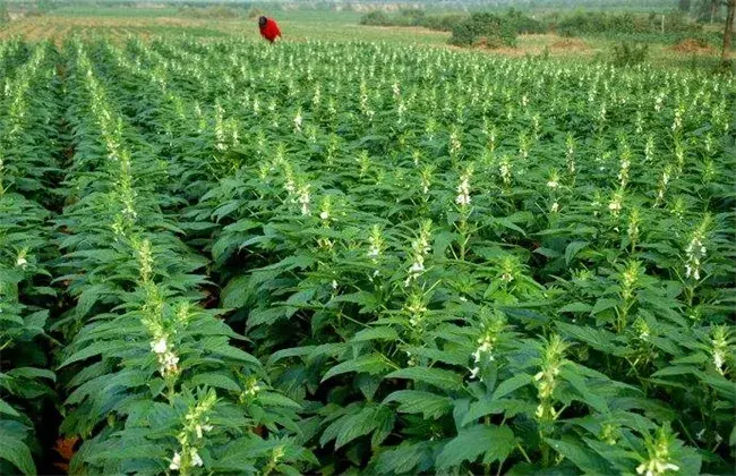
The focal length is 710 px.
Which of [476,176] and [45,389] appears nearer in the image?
[45,389]

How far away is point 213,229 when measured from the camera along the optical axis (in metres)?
7.39

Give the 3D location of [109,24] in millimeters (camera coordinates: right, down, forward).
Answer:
(-20875, -17220, 57344)

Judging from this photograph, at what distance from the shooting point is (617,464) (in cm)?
239

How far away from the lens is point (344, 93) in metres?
14.5

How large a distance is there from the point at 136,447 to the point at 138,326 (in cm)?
92

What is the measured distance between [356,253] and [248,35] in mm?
45540

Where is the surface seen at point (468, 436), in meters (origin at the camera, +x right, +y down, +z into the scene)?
(0.39, 0.78, 2.80)

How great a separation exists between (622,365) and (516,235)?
9.08ft

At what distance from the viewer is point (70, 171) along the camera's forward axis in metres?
8.88

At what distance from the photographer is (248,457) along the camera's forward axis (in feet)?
9.55

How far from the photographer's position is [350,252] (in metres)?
4.52

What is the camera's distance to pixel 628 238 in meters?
5.30

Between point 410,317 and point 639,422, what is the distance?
4.42 feet

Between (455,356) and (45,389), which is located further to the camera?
(45,389)

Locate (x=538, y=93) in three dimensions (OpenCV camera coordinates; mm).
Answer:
(3784, -3206, 15781)

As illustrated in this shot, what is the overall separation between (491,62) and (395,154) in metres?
18.5

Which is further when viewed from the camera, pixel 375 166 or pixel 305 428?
pixel 375 166

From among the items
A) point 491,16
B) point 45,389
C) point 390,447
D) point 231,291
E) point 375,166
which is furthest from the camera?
point 491,16

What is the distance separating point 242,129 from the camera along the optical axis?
380 inches

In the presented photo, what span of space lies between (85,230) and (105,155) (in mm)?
2469

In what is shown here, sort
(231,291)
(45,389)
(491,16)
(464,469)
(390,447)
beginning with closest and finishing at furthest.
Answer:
(464,469)
(390,447)
(45,389)
(231,291)
(491,16)

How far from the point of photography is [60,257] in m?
5.85
